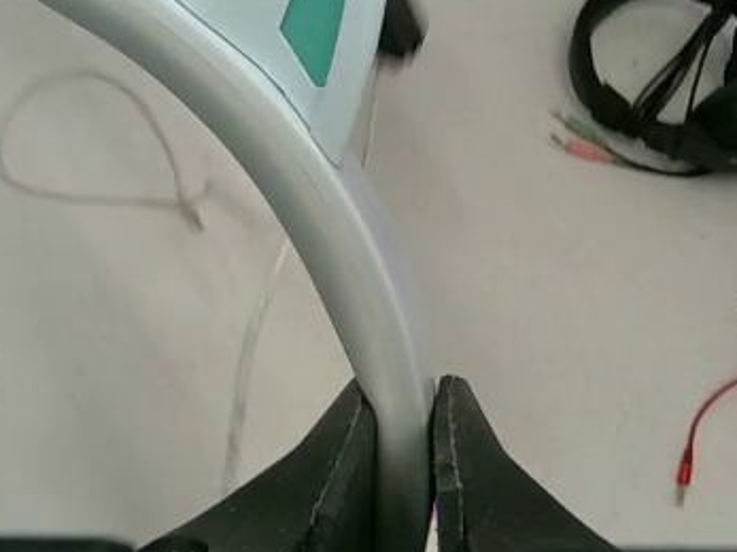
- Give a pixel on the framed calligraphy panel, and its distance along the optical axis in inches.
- The camera can't see the framed calligraphy panel from here.
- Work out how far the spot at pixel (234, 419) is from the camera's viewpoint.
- The range from the camera to the spot at pixel (234, 419) is 19.1 inches.
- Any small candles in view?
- No
